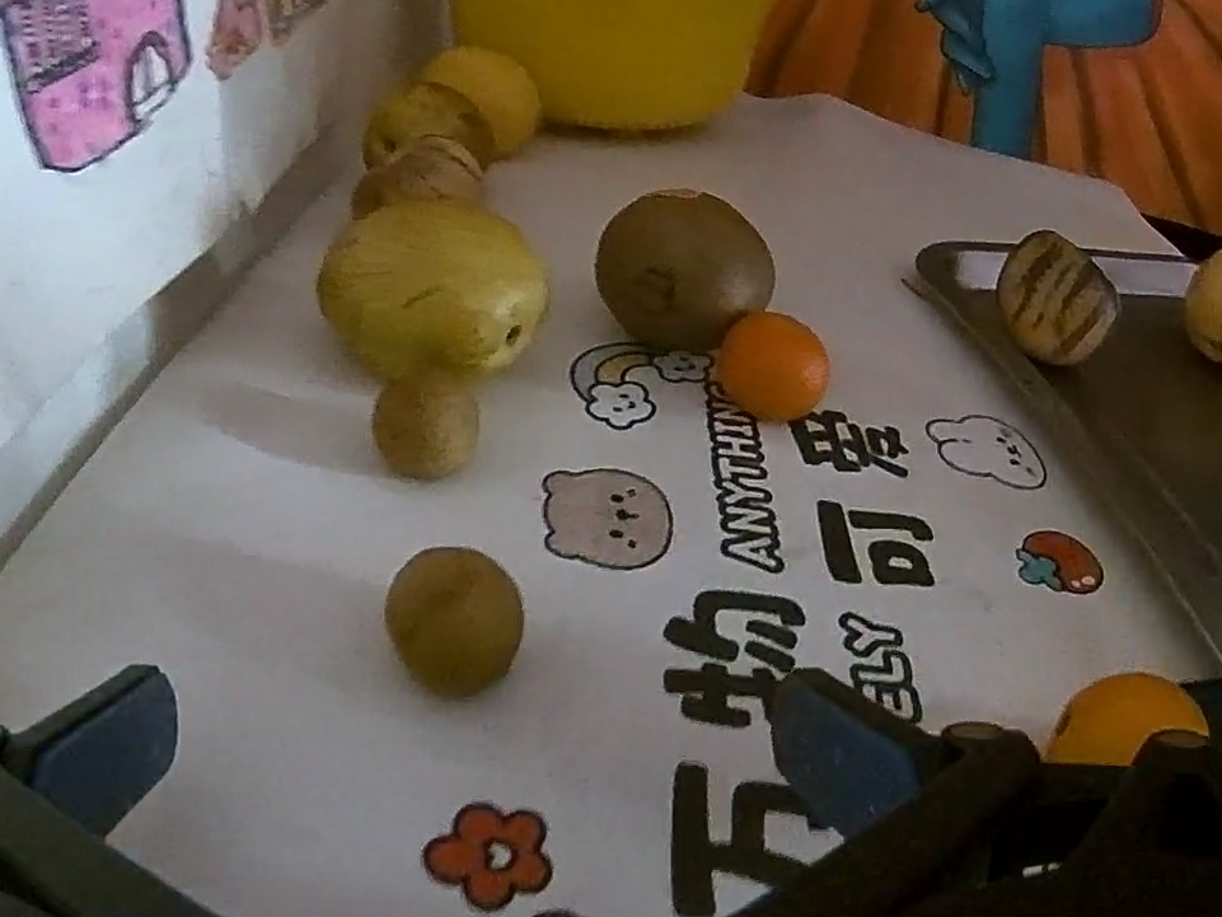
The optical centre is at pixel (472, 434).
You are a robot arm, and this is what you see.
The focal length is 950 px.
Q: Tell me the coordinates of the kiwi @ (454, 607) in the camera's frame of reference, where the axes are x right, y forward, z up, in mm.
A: (-3, 174, -30)
